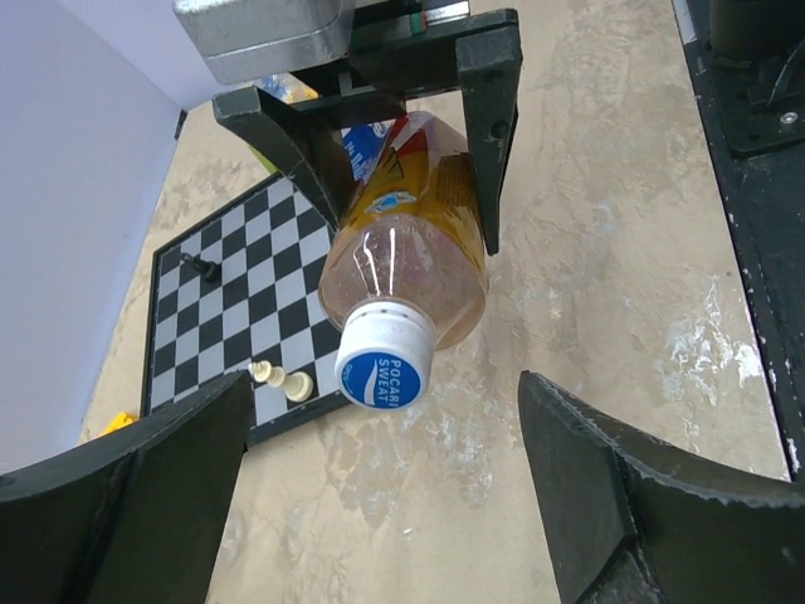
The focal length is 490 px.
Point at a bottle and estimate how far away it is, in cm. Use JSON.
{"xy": [404, 282], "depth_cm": 16.6}
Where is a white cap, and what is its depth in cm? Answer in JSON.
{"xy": [384, 359], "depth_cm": 14.7}
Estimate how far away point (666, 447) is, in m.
0.091
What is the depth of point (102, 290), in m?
0.679
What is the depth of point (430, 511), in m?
0.354
